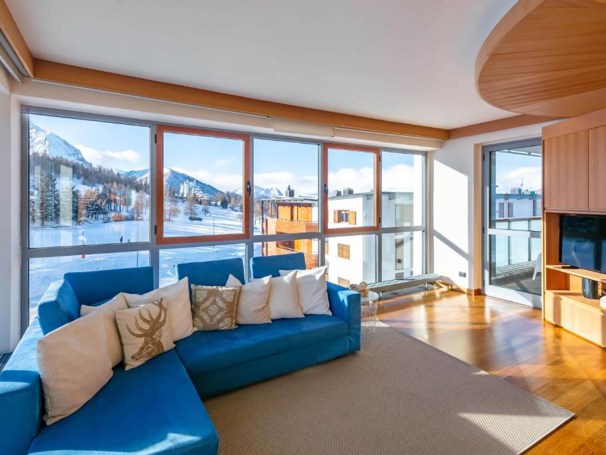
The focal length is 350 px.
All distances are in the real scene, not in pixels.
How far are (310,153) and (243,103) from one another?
137cm

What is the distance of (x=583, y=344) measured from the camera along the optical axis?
3.44 m

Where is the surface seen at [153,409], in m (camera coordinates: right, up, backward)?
(-0.77, -0.94, -1.81)

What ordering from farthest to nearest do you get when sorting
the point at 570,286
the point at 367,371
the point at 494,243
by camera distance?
the point at 494,243
the point at 570,286
the point at 367,371

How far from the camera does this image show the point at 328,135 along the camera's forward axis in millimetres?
4576

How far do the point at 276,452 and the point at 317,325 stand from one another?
112 cm

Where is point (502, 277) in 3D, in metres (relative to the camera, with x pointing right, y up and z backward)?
(2.98, -0.75, -5.11)

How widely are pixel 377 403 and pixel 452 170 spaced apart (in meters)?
4.25

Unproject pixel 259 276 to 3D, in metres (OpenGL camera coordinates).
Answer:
(-0.43, -0.50, -3.50)

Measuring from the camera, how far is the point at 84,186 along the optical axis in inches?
140

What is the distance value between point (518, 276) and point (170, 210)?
4762mm

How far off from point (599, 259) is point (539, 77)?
7.03ft

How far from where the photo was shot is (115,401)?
6.18ft

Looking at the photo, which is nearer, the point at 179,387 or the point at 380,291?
the point at 179,387

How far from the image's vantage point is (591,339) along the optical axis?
11.4 ft

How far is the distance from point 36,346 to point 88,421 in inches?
19.1

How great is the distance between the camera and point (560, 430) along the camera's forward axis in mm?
2164

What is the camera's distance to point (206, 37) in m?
2.51

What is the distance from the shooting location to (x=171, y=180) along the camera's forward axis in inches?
156

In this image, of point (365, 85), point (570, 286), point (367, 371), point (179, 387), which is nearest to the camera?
point (179, 387)

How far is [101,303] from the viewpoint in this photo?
2.68m

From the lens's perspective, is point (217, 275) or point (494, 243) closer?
point (217, 275)

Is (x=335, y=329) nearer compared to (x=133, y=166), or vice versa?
(x=335, y=329)
